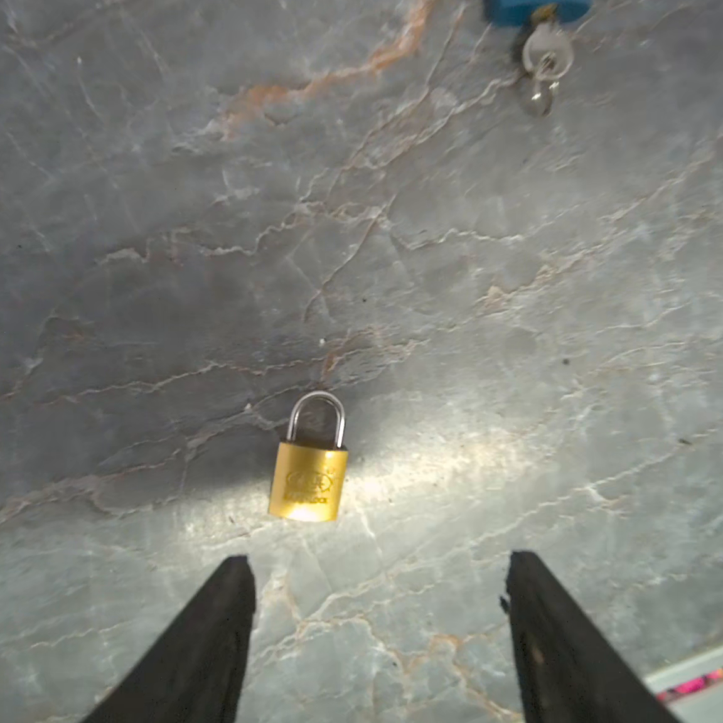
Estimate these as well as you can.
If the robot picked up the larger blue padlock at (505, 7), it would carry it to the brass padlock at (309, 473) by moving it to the left in the frame.
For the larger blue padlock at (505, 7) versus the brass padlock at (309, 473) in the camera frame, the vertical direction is up.
